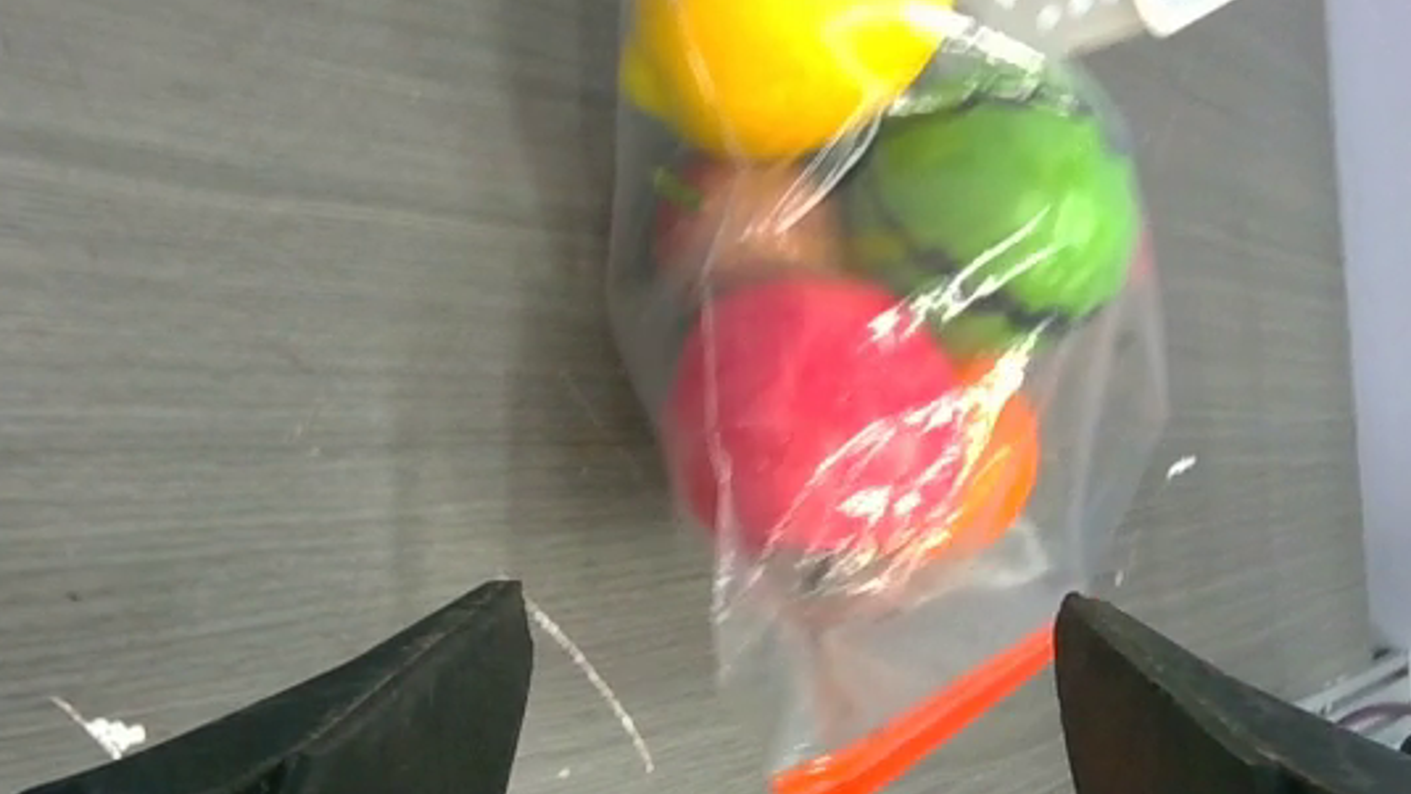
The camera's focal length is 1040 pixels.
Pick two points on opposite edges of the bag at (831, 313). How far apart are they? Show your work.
Physical size ~ 16.0 cm
Opposite edges: (630, 374), (1143, 221)
Size in pixels = sqrt((1143 - 630)**2 + (374 - 221)**2) = 535 px
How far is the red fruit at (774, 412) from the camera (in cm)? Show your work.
Physical size ~ 7.8 cm
Opposite edges: (668, 410), (961, 416)
Size in pixels = sqrt((961 - 668)**2 + (416 - 410)**2) = 293 px
Distance from the camera = focal length * physical size / size in pixels = 1040 * 7.8 / 293 = 27.7 cm
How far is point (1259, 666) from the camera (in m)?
0.624
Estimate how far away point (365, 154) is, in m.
0.267
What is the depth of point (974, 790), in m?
0.427
